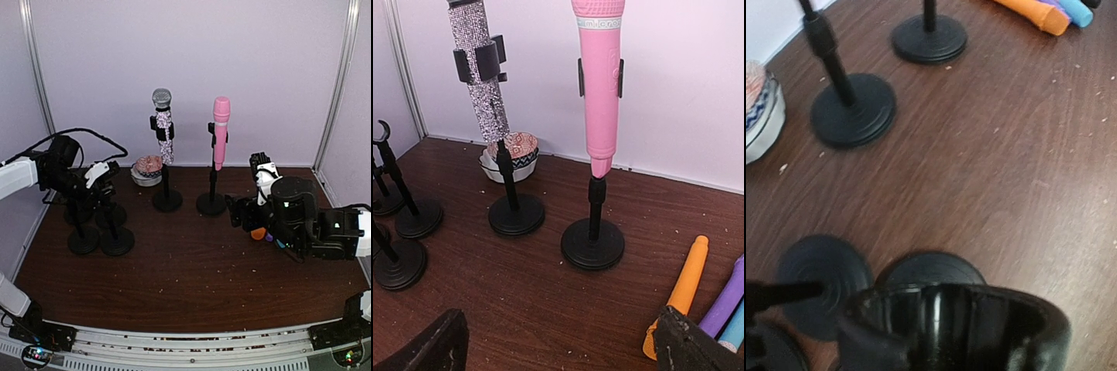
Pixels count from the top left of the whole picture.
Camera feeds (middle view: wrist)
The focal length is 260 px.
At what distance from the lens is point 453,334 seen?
0.08 m

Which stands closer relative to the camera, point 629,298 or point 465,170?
point 629,298

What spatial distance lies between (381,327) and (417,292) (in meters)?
0.09

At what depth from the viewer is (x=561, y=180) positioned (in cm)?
58.7

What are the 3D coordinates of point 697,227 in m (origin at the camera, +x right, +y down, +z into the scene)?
(0.272, 0.081, 0.461)

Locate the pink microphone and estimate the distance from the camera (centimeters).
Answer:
[602, 85], 20.8 centimeters

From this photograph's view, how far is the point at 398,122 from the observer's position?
727mm

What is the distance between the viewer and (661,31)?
42.0 cm

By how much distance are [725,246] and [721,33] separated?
40.6cm

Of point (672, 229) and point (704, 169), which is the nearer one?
point (672, 229)

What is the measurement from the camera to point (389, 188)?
55.8cm

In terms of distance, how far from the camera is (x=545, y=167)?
62.5 centimetres

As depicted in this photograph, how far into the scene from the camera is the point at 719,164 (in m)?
0.54

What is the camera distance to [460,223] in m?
0.49

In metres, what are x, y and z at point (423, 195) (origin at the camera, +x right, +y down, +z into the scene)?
(-0.318, 0.023, 0.563)

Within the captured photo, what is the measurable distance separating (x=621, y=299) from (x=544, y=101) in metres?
0.47

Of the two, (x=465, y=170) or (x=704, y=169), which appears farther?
(x=465, y=170)

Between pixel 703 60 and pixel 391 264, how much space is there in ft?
2.31
